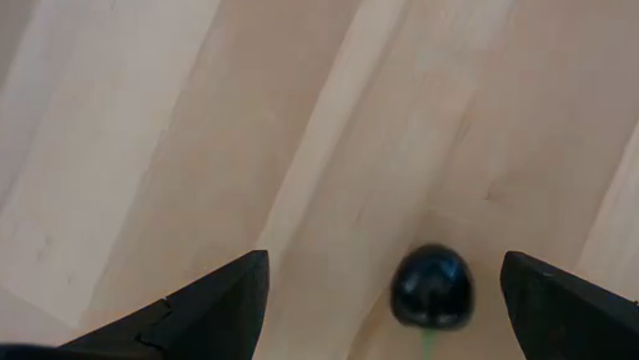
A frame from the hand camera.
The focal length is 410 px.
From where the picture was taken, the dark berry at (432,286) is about 4.6 in away.
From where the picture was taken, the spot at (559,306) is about 3.0 in away.
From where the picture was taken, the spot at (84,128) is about 6.1 in away.
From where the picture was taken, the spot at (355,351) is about 5.0 in away.
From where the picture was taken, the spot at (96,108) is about 6.1 in away.
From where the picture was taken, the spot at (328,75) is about 5.4 in away.
